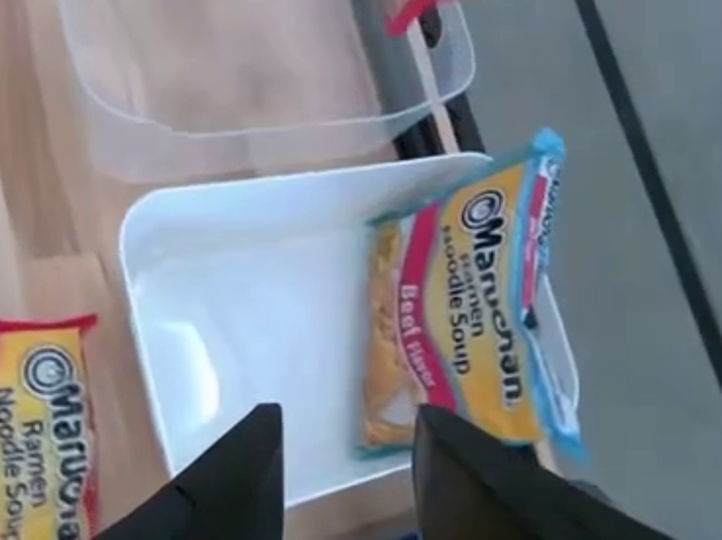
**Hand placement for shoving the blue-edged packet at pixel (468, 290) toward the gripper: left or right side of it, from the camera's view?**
right

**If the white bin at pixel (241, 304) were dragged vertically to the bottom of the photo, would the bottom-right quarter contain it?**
no

